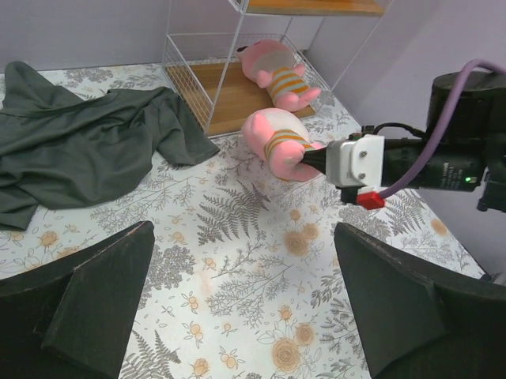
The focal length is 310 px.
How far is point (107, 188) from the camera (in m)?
0.436
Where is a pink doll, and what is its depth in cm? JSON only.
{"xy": [269, 65], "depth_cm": 63.9}
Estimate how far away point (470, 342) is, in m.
0.061
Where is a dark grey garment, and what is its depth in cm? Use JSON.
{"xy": [74, 153], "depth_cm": 44.2}
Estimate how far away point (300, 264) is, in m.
0.500
